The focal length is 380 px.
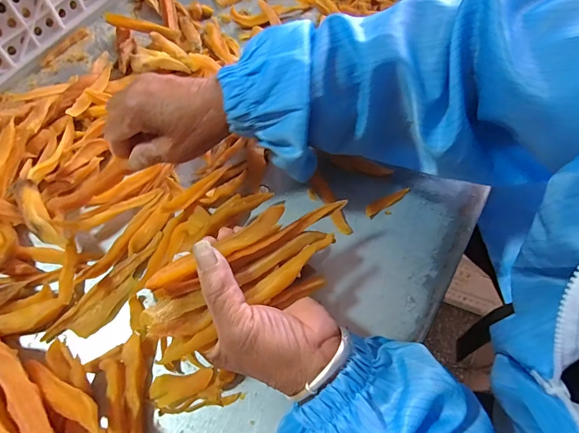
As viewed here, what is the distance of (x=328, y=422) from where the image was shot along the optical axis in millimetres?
239

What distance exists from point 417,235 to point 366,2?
1.151 feet

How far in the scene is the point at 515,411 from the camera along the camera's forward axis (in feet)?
0.93

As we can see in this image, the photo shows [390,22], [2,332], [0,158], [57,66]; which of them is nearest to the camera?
[390,22]

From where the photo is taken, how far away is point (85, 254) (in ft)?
1.21

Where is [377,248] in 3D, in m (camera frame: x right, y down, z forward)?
(0.085, 0.031, 0.365)

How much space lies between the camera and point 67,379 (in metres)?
0.30

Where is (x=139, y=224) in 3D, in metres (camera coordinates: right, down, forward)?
(-0.149, 0.008, 0.374)

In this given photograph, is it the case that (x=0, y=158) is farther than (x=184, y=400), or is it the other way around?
(x=0, y=158)

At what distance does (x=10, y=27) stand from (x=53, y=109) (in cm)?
13.5

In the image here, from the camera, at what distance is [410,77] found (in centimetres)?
28.3

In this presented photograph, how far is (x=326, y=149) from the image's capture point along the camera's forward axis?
0.35 metres

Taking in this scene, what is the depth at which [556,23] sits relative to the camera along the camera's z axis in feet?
0.78

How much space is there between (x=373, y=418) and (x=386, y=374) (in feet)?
0.14

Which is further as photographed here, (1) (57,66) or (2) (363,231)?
(1) (57,66)

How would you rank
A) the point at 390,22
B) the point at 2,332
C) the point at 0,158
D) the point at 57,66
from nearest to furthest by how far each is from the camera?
the point at 390,22, the point at 2,332, the point at 0,158, the point at 57,66

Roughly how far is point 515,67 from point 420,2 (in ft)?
0.32

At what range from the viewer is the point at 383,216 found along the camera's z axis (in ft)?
1.25

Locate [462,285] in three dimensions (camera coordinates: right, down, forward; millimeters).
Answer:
(451, 181, 982)

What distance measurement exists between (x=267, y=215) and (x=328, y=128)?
0.319 feet

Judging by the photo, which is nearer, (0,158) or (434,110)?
(434,110)

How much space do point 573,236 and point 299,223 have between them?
0.18 meters

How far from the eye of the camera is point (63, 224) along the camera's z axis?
34.9 cm
